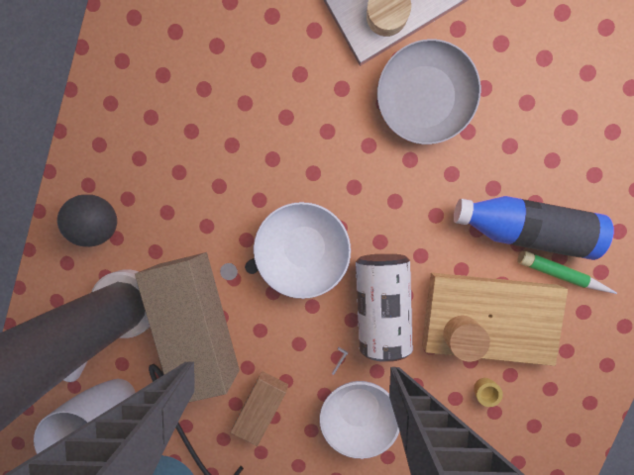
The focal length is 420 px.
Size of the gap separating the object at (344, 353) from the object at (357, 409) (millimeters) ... 19 mm
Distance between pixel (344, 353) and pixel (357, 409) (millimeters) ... 80 mm
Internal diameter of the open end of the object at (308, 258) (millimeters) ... 115 mm
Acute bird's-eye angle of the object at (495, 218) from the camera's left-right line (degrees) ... 11°
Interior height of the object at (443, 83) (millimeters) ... 26 mm
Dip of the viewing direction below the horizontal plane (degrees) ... 83°
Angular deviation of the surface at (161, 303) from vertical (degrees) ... 90°
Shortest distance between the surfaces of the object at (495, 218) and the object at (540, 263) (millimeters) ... 9 mm
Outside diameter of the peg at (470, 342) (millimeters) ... 46 mm
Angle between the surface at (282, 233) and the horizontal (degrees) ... 26°
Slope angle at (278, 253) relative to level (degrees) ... 28°
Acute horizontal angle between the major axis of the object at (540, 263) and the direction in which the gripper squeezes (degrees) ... 19°
